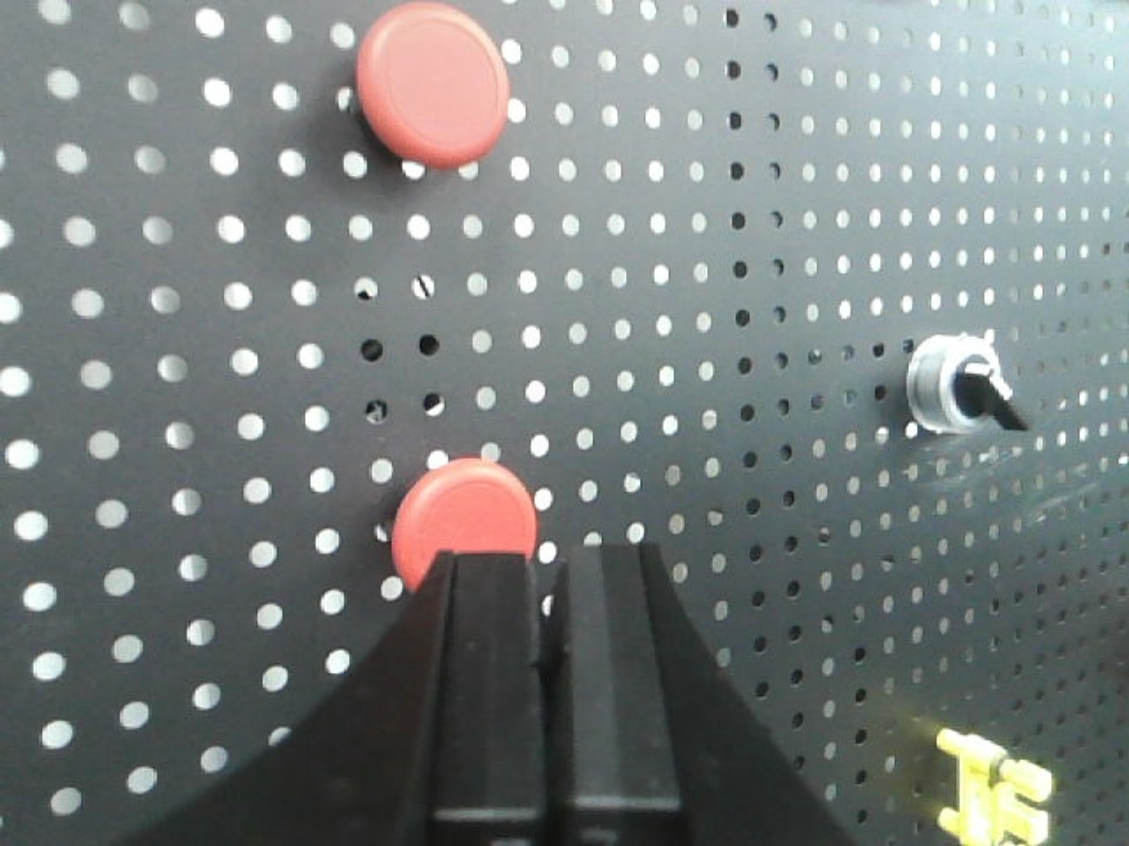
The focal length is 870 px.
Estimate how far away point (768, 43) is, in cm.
29.3
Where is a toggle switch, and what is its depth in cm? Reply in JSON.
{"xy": [958, 388], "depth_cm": 31.9}
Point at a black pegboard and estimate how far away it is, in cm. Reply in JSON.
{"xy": [664, 307], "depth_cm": 27.8}
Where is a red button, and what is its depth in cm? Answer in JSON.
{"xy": [433, 83], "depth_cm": 21.0}
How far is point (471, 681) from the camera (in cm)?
8.8
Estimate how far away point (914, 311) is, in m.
0.34
